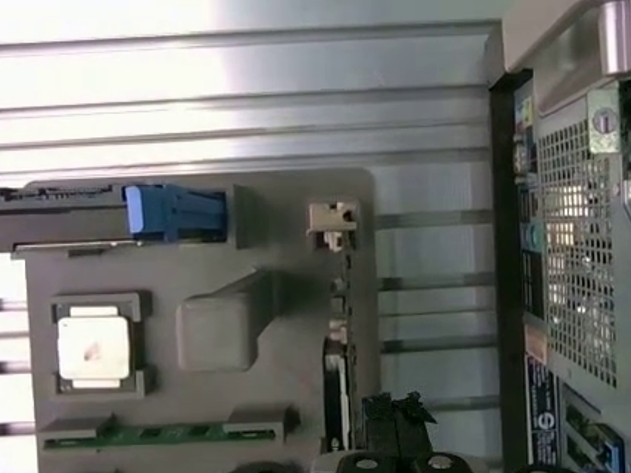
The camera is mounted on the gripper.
Operator: Need to know the nearer one: the spot at pixel 49,284 or the spot at pixel 608,448.
Robot: The spot at pixel 608,448
Operator: distance camera the spot at pixel 50,470
Robot: 14.8 inches
Operator: Farther one, the spot at pixel 571,179 or the spot at pixel 390,294?
Robot: The spot at pixel 390,294
Operator: Could you work out the distance between the spot at pixel 39,401 and the spot at pixel 571,179?
Robot: 13.3 inches
Operator: At what distance from the camera does the spot at pixel 34,39 appear?
Robot: 15.0 inches
